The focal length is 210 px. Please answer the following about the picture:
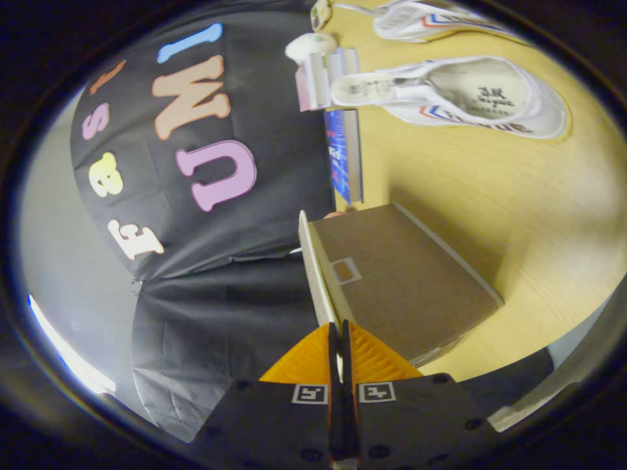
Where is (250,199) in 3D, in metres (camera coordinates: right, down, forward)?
(-0.285, -0.183, 0.924)

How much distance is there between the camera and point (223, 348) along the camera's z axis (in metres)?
0.74

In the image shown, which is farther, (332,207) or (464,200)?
(332,207)

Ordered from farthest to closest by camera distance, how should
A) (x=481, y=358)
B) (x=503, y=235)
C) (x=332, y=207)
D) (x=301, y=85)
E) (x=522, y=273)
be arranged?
(x=332, y=207) → (x=301, y=85) → (x=481, y=358) → (x=503, y=235) → (x=522, y=273)

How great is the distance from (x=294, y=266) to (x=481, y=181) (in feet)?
3.08

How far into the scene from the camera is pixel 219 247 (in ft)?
3.41

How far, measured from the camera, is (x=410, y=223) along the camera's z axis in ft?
0.96

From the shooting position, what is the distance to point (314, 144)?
2.685 feet

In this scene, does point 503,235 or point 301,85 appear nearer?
point 503,235

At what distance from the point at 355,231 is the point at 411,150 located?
17.6cm

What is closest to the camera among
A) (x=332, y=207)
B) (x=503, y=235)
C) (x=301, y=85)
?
(x=503, y=235)

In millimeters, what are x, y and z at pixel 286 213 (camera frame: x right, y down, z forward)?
(-128, -118, 995)

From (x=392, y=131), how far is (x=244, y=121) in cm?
63.8

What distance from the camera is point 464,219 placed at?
21.7 cm

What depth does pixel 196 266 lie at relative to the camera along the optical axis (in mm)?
1075

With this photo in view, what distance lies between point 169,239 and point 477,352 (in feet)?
4.15

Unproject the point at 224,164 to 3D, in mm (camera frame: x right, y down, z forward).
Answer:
(-379, -335, 801)

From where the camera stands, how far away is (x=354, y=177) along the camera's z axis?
0.51 meters

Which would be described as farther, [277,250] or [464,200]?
[277,250]

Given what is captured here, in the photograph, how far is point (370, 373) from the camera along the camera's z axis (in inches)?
3.11

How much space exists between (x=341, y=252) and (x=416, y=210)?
0.17 m

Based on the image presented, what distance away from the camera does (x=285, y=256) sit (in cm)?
109.5

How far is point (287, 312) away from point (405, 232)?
741 mm
